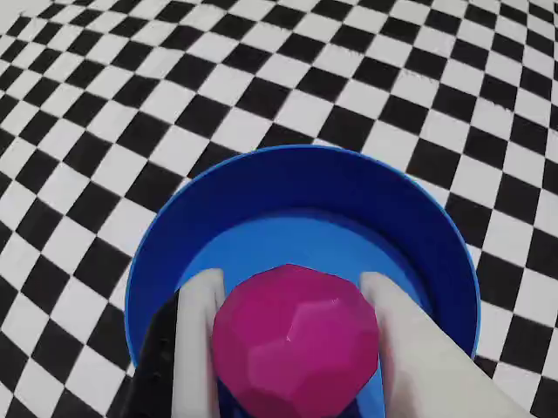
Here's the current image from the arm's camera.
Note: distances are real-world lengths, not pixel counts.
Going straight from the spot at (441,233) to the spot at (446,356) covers 6.8 centimetres.
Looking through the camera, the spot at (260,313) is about 8.6 centimetres away.
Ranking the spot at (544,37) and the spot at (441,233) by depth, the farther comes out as the spot at (544,37).
